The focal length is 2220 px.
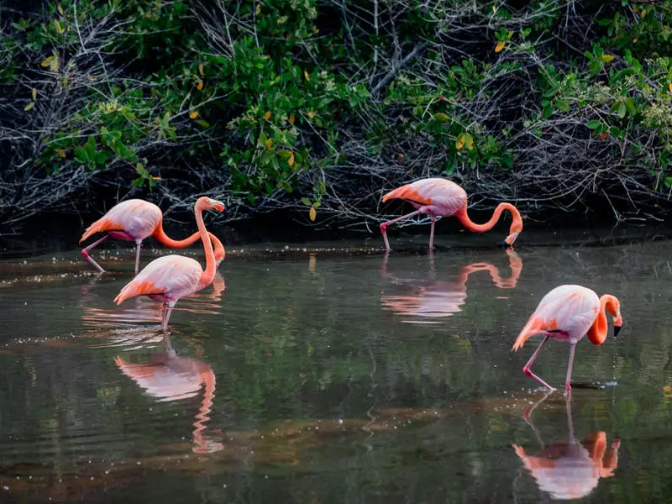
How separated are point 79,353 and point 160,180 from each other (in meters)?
12.8

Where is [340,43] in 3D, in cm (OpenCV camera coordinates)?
(6, -249, 2645)

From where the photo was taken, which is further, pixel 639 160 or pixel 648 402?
pixel 639 160

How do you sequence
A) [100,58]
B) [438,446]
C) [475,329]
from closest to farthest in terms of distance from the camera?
[438,446] < [475,329] < [100,58]

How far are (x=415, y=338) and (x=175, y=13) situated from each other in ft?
37.2

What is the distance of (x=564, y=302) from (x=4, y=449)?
3.30 meters

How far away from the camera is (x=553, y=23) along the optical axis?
88.9ft

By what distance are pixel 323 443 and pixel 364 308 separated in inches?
246

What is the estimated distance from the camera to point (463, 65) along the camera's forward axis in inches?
965

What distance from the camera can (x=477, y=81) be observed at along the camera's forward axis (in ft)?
78.8

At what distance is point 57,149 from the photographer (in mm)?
23215

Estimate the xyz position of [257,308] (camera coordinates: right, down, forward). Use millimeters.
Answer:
(-556, 402, 15737)

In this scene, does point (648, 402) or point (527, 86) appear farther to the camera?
point (527, 86)

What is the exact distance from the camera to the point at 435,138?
24.3 metres

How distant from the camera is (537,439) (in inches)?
378

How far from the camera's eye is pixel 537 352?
11.2m

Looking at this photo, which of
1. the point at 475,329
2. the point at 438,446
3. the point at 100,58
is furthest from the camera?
the point at 100,58

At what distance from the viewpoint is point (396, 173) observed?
26.0 meters

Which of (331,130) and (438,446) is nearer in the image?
(438,446)

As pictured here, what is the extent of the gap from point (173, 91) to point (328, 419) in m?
14.5

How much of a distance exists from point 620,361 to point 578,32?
50.2 feet

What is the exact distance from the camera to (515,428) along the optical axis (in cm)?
990

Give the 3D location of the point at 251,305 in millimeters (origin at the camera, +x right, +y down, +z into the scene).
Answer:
(-608, 384, 15995)
